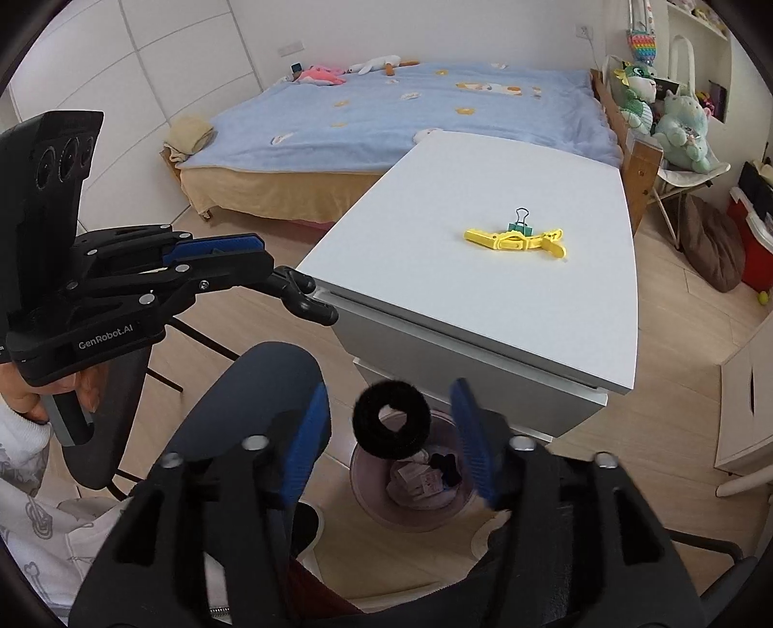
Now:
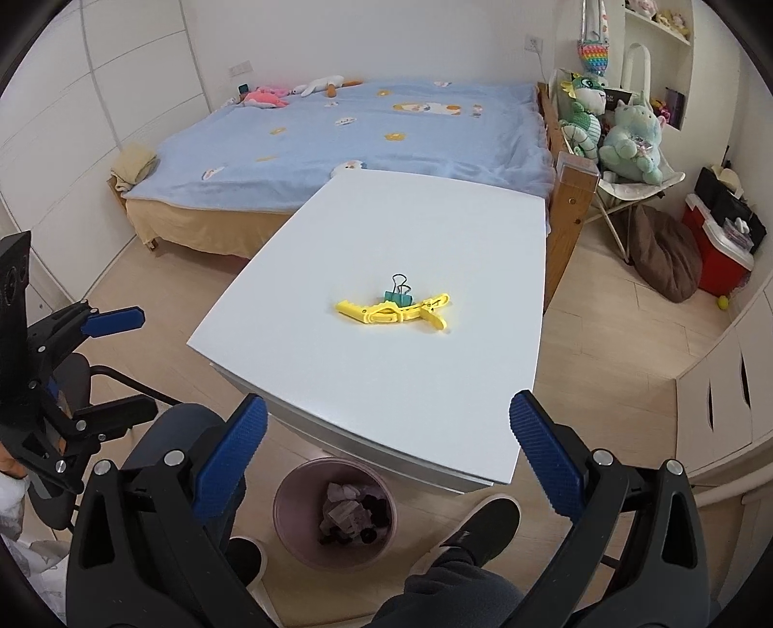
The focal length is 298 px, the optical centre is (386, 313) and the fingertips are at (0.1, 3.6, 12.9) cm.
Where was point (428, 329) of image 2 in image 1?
[548, 257]
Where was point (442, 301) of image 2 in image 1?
[557, 235]
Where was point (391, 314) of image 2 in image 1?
[518, 241]
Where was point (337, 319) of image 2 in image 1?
[465, 245]
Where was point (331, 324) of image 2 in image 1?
[459, 250]
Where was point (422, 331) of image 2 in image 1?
[544, 259]
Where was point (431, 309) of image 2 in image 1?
[552, 240]
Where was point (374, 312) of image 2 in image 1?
[503, 239]
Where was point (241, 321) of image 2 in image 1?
[361, 248]
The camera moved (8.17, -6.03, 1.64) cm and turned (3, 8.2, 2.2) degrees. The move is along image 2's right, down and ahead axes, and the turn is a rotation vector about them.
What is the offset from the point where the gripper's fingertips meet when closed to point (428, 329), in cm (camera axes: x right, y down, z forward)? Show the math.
Same point in image 1: (548, 257)
Lens distortion: too large to triangulate
Depth by eye: about 26.4 cm
Right of the camera = (x - centre x) * depth / focal length = (428 - 386) * 26.4 / 298 = 3.7 cm
Down from the camera = (y - centre y) * depth / focal length = (329 - 313) * 26.4 / 298 = 1.4 cm
Offset = (right, down, depth) - fingertips = (3.7, 1.4, 26.4) - (0.1, 3.6, 12.9) = (3.6, -2.2, 13.5) cm
If I closed now, would that point be between the fingertips? no
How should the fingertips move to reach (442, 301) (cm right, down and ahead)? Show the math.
Same point in image 1: (557, 235)
Lens distortion: too large to triangulate
Depth by eye: about 27.3 cm
Right of the camera = (x - centre x) * depth / focal length = (442 - 386) * 27.3 / 298 = 5.1 cm
Down from the camera = (y - centre y) * depth / focal length = (301 - 313) * 27.3 / 298 = -1.1 cm
Offset = (right, down, depth) - fingertips = (5.1, -1.1, 27.3) - (0.1, 3.6, 12.9) = (5.0, -4.7, 14.4) cm
If I closed now, would that point be between the fingertips? no
